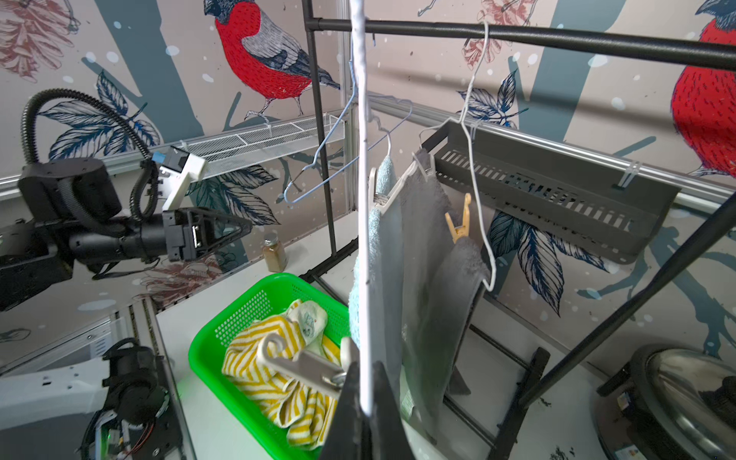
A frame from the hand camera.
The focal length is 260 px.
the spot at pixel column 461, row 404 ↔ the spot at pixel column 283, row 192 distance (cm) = 75
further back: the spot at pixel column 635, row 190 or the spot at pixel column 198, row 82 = spot at pixel column 198, row 82
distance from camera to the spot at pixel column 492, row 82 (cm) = 57
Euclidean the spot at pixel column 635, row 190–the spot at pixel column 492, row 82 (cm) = 33
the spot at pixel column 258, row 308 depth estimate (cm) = 65
